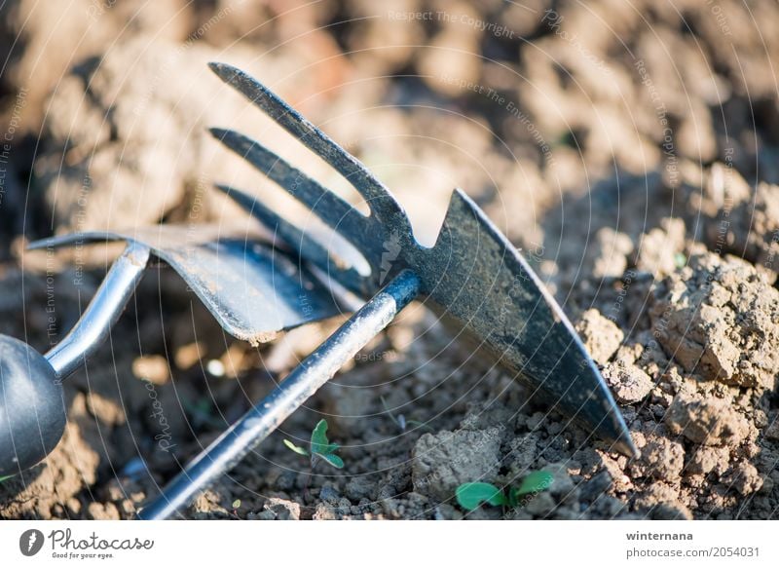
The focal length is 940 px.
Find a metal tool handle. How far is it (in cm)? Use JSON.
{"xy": [284, 397], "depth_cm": 36.9}
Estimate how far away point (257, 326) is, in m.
0.394
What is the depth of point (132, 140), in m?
0.508
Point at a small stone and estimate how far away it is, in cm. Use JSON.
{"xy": [454, 461], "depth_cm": 38.9}
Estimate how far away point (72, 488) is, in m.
0.426
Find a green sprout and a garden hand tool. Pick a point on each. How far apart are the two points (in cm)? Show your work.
Green sprout: at (501, 495), depth ≈ 38.1 cm
Garden hand tool: at (392, 282), depth ≈ 39.9 cm
Gap across the image ≈ 9.7 cm
Depth gap = 39.9 − 38.1 = 1.8 cm
Total distance = √(gap across the image² + depth gap²) = √(9.7² + 1.8²) = 9.9 cm
